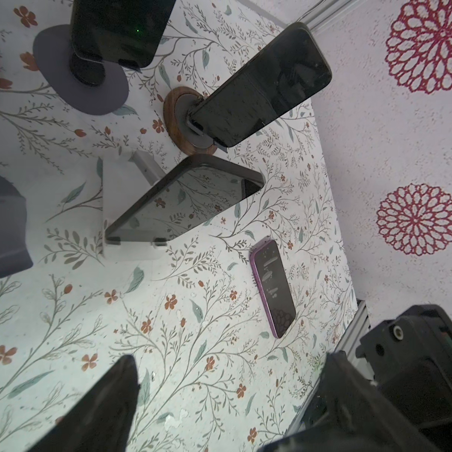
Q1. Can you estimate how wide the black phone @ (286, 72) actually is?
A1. 6.6 centimetres.

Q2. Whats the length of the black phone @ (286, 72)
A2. 14.5 centimetres.

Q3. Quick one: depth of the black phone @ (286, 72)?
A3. 24.3 centimetres.

